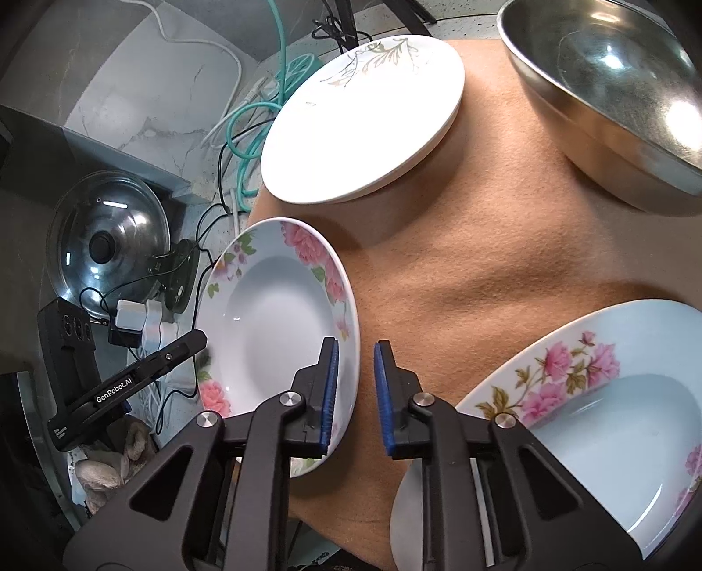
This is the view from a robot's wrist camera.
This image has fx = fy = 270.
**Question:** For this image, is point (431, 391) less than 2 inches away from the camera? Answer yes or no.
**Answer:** no

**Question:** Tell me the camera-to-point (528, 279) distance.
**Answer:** Approximately 4.3 inches.

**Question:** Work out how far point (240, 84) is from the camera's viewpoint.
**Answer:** It's roughly 15.2 inches from the lens.

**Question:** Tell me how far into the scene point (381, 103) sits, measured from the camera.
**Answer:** Close to 7.4 inches.

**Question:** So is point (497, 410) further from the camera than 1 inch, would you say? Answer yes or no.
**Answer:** yes

